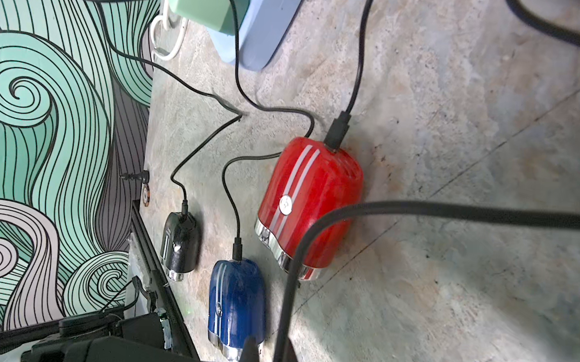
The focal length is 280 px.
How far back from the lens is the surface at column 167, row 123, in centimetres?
39.7
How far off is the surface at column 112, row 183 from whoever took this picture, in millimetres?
529
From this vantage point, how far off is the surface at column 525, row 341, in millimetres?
100
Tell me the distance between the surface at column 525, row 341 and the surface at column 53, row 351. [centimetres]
18.1
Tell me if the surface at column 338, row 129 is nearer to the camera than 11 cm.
No
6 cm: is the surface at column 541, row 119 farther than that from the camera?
Yes
